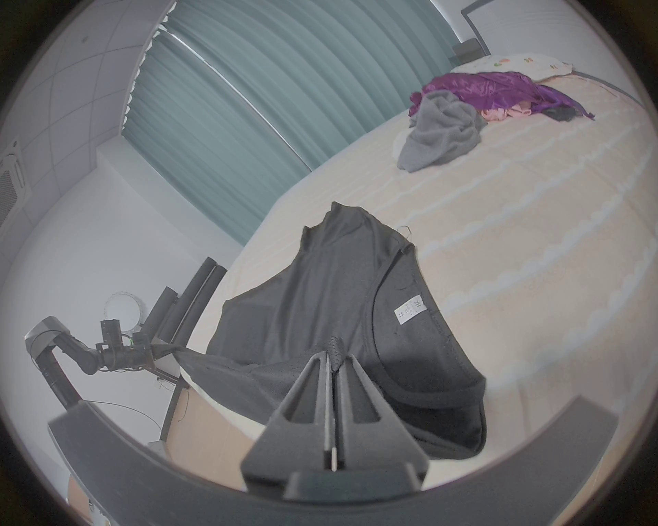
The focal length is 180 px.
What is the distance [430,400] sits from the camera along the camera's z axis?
0.107 meters

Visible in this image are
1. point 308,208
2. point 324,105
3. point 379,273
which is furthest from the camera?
point 324,105

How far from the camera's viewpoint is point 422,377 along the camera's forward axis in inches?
4.82

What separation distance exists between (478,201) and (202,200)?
275.7cm

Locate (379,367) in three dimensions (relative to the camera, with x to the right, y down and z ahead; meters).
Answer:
(0.048, 0.098, 0.150)

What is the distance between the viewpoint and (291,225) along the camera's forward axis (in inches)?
25.13

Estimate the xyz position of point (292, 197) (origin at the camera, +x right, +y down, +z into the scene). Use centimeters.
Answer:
(-22.0, -40.4, 104.3)

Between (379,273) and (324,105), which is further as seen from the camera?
(324,105)

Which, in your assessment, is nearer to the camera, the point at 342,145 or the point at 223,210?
the point at 342,145

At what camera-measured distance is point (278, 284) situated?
39.9cm

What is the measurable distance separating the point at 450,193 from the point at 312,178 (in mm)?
952

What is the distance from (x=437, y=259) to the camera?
0.186 m

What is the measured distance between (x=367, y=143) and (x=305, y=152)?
2.871ft

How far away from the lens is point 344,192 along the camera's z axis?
50.3 cm

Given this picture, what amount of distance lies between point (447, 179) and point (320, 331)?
0.311 meters

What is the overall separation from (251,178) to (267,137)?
1.659 ft

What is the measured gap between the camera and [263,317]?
1.143 ft

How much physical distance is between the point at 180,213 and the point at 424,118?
282.6cm

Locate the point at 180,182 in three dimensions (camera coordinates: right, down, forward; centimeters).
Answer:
(-197.4, -108.2, 182.4)

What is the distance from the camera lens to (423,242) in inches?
8.41

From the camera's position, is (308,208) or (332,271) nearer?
(332,271)

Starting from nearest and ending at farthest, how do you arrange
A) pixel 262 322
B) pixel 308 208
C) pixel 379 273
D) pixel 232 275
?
pixel 379 273 < pixel 262 322 < pixel 308 208 < pixel 232 275

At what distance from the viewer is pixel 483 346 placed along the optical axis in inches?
4.21
